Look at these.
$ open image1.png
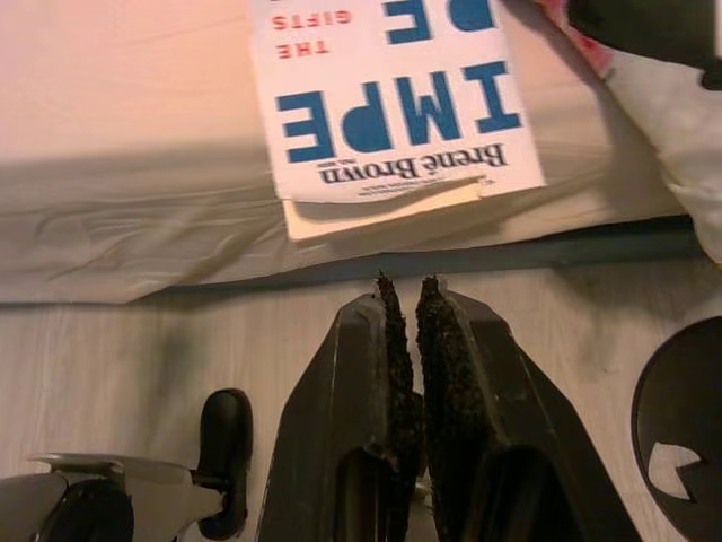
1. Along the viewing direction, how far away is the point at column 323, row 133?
About 254 millimeters
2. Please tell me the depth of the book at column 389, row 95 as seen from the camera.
About 261 millimeters
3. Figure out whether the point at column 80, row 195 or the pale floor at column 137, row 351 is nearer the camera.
The point at column 80, row 195
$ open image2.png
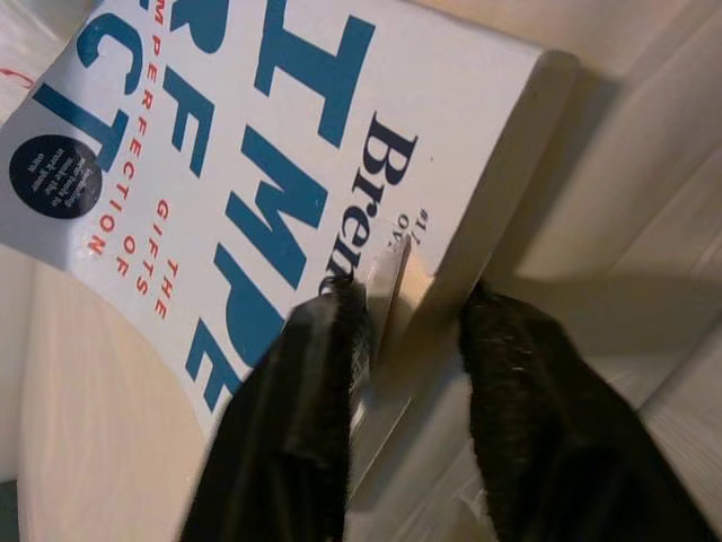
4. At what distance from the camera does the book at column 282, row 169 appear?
About 124 millimeters
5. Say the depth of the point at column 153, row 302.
About 184 millimeters
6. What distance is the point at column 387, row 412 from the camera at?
About 113 millimeters
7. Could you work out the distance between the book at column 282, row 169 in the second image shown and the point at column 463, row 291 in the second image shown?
About 60 millimeters
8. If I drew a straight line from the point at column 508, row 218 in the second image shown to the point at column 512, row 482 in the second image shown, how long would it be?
About 49 millimeters
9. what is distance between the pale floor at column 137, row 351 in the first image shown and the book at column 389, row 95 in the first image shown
About 608 millimeters
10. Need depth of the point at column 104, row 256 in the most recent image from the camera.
About 195 millimeters
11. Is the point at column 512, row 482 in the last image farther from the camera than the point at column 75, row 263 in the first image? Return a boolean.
False
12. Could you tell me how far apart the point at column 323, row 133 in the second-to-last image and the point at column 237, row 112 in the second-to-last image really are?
About 63 millimeters
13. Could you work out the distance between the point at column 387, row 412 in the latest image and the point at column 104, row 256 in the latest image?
About 149 millimeters
